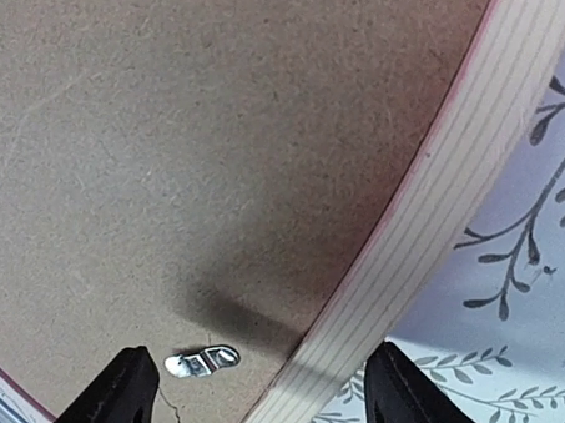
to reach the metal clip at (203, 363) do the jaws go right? No
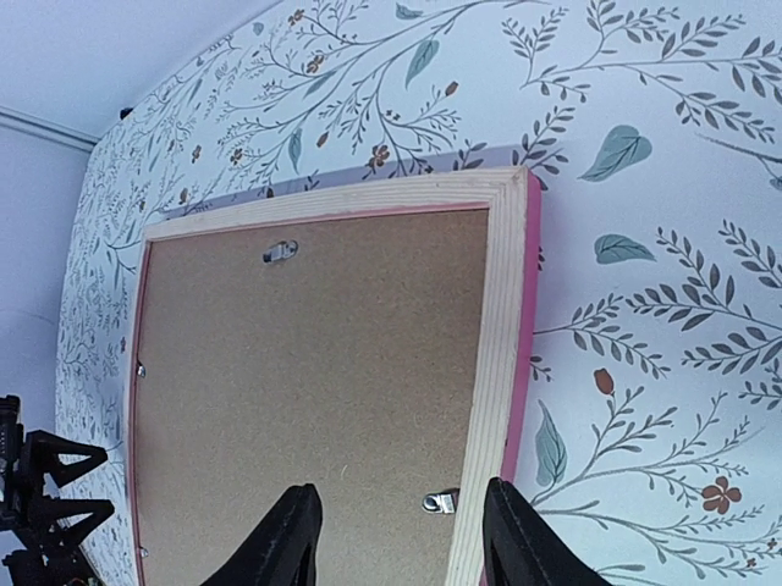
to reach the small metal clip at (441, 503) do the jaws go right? Yes
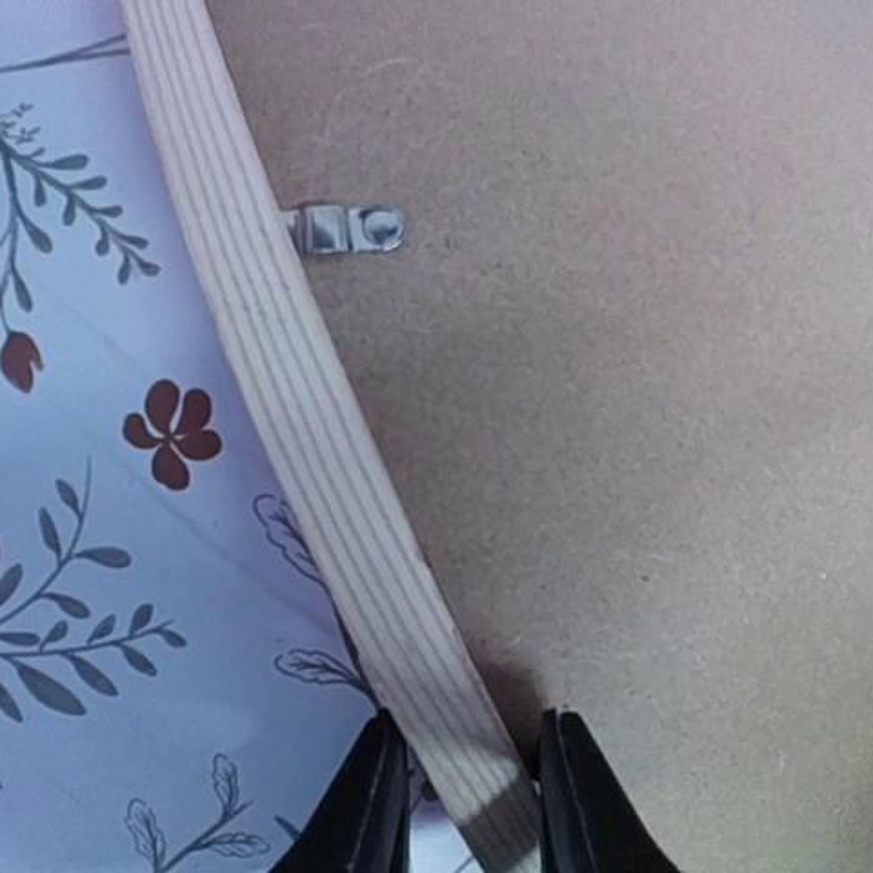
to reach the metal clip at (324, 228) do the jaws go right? No
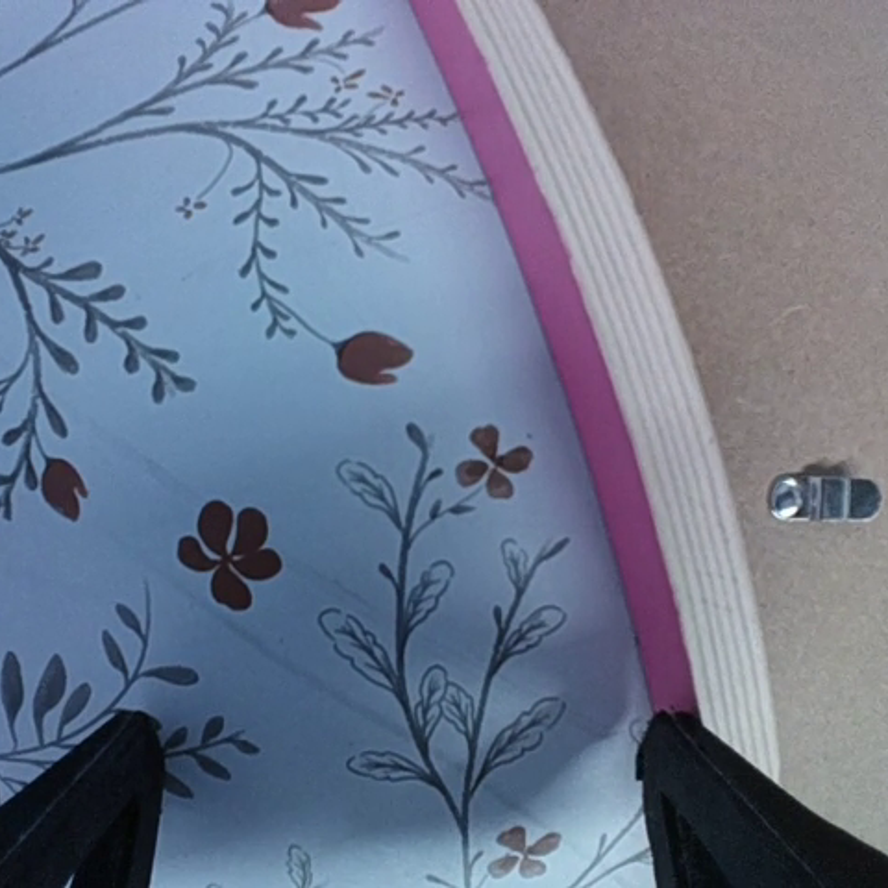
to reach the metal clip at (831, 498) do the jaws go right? Yes
